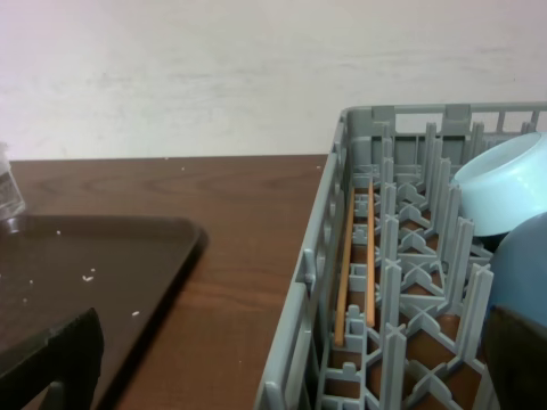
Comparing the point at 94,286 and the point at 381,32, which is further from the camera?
the point at 381,32

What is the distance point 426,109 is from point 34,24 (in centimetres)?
62.5

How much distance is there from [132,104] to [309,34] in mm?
324

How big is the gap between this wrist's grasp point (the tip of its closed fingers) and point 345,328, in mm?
200

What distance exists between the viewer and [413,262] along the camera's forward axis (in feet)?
1.115

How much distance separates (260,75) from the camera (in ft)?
1.890

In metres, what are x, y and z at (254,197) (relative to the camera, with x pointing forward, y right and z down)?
(0.517, -0.025, -0.010)

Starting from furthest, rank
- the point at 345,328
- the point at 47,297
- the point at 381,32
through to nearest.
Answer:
the point at 381,32
the point at 47,297
the point at 345,328

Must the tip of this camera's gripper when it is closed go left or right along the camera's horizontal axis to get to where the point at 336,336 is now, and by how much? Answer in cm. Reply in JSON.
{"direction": "right", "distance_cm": 4.2}

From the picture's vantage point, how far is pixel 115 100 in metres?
0.650

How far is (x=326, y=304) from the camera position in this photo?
271 mm

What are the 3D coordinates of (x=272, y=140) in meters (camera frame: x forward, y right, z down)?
(0.626, 0.000, -0.108)

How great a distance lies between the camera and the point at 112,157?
71.1cm

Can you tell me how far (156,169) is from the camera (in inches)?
25.31

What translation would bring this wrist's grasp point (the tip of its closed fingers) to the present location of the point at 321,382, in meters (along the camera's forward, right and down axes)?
(0.154, 0.028, 0.086)

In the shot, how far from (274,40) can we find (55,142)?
46.8 centimetres

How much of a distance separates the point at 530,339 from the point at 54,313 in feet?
1.276

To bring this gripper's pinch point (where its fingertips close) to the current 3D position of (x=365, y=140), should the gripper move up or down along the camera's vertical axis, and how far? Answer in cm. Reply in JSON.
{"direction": "up", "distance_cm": 12.4}

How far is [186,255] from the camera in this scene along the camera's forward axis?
400 millimetres

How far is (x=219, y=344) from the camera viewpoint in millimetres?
310

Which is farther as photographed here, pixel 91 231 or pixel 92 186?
pixel 92 186

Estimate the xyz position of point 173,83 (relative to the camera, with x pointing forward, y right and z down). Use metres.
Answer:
(0.613, -0.162, -0.199)

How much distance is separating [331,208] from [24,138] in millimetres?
687

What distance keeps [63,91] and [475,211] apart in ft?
2.224

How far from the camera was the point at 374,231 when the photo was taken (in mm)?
385

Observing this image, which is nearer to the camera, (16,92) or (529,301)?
(529,301)

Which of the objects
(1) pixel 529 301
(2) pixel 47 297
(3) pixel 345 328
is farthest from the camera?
(2) pixel 47 297
